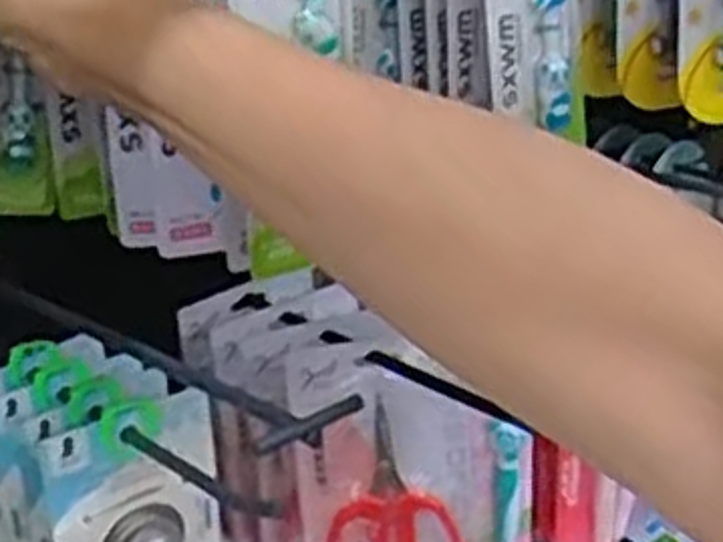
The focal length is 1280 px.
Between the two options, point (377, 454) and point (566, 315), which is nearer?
point (566, 315)

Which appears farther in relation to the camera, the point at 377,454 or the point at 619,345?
the point at 377,454

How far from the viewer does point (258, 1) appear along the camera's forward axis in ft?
1.43

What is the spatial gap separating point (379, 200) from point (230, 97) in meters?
0.06

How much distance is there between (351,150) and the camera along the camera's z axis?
35.1cm

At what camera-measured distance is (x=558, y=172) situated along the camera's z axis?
1.102 ft

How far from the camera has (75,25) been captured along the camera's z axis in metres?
0.38

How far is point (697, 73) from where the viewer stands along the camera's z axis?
1.881 ft

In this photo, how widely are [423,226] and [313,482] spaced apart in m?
0.27

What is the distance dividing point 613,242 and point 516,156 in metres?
0.04

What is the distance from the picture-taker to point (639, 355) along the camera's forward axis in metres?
0.32

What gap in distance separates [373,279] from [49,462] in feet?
0.61

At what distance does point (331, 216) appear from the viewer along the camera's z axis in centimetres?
36.5

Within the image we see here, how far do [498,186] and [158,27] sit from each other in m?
0.11

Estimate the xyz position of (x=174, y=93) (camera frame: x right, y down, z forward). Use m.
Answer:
(-0.055, -0.052, 0.377)

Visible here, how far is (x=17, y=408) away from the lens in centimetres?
53.7

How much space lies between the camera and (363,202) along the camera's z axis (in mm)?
353

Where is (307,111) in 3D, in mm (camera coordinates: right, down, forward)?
(-15, -44, 355)

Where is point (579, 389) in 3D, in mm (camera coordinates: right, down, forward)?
(56, 31, 330)

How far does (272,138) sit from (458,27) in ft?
0.70
